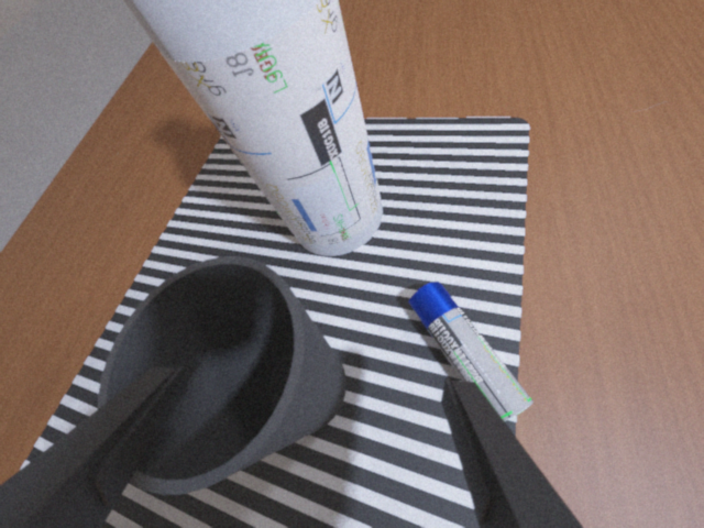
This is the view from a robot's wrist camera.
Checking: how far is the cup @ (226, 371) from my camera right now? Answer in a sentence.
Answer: I'd say 142 millimeters.
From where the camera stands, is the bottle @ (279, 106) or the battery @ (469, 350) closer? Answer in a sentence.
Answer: The bottle is closer to the camera.
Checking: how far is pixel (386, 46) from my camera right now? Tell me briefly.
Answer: 309 millimeters or so.
